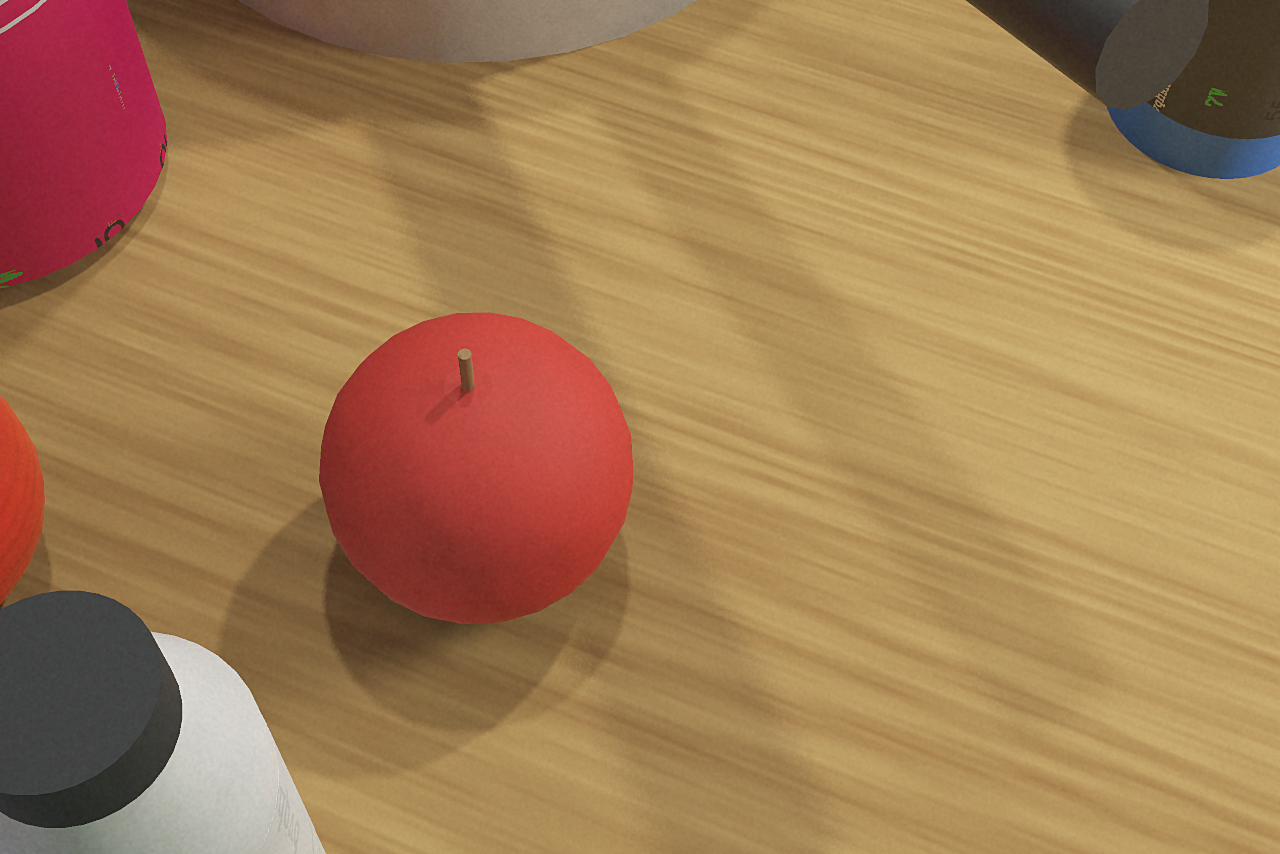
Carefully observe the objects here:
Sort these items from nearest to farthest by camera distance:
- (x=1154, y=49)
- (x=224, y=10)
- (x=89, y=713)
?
(x=89, y=713), (x=1154, y=49), (x=224, y=10)

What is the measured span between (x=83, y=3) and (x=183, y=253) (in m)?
0.069

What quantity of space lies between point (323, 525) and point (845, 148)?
171 millimetres

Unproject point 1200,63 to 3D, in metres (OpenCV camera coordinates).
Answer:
(0.138, -0.090, 0.378)

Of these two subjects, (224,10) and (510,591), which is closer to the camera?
(510,591)

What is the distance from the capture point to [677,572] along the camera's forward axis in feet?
1.102

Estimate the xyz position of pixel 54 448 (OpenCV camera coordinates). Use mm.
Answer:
(-133, 5, 349)

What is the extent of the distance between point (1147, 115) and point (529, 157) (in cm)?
16.2

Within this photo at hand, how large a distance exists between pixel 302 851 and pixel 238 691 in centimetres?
4.1

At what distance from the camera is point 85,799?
0.674 ft

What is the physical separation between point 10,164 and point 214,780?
6.94 inches

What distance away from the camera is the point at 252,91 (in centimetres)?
41.3

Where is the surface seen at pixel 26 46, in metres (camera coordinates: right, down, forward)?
(-0.129, -0.080, 0.322)

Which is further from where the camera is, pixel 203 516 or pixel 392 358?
pixel 203 516

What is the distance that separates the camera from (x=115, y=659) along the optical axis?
0.211 meters

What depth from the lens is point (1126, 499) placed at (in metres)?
0.349

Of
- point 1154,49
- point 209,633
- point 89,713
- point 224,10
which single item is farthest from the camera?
point 224,10

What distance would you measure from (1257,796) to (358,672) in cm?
18.6

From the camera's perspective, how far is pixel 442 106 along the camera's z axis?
411mm

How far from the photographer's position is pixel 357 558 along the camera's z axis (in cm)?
30.0

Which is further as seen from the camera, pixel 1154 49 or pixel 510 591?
pixel 510 591

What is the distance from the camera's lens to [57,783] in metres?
0.201

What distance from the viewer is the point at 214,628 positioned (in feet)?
1.068
